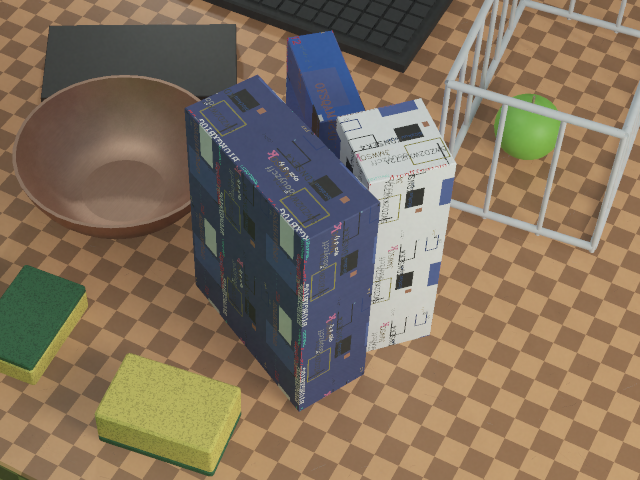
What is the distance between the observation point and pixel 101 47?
4.246 feet

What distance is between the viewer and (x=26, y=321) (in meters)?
1.090

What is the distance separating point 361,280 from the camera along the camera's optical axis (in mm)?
996

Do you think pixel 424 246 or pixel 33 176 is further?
pixel 33 176

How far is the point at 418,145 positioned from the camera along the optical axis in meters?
0.977

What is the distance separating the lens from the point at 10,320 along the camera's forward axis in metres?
1.090

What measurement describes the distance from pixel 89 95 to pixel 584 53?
48.0cm

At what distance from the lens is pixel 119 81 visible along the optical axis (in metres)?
1.226

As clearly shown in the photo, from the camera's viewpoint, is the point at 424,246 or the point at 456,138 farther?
the point at 456,138

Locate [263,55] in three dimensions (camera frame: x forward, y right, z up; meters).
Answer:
(1.331, -0.054, 0.177)

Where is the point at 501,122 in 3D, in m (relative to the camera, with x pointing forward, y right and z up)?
(1.115, 0.146, 0.095)

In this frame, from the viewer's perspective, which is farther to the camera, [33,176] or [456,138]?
[456,138]

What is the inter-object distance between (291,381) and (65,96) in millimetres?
346

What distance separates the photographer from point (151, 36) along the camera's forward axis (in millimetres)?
1306

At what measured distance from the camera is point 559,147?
111.2 centimetres

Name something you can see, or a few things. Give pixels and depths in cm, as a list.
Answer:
- bowl (108, 156): 123.4 cm
- box (408, 211): 99.1 cm

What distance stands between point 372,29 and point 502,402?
0.426 meters

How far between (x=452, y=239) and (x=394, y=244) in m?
0.186
